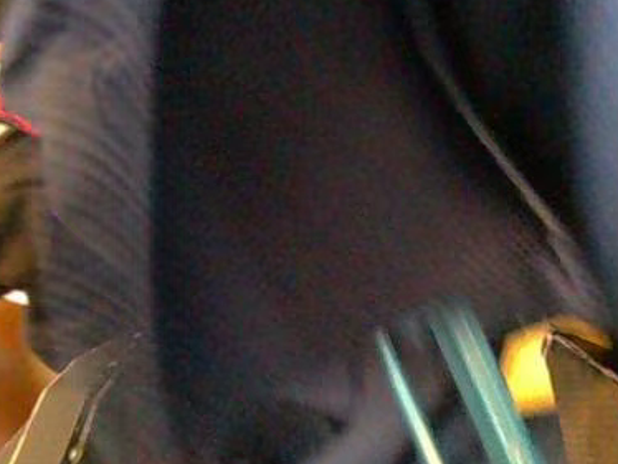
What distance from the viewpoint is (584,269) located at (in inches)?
3.65

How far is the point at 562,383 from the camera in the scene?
0.317 feet

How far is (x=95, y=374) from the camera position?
3.35 inches

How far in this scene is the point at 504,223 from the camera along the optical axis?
0.10 meters

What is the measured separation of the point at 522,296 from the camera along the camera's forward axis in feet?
0.33

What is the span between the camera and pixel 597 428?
88mm

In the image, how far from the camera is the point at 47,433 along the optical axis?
76 millimetres

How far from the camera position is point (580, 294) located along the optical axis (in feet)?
0.32

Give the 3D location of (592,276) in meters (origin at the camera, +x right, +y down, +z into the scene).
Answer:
(0.039, 0.006, 0.091)

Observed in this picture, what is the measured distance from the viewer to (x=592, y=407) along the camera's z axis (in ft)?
0.29
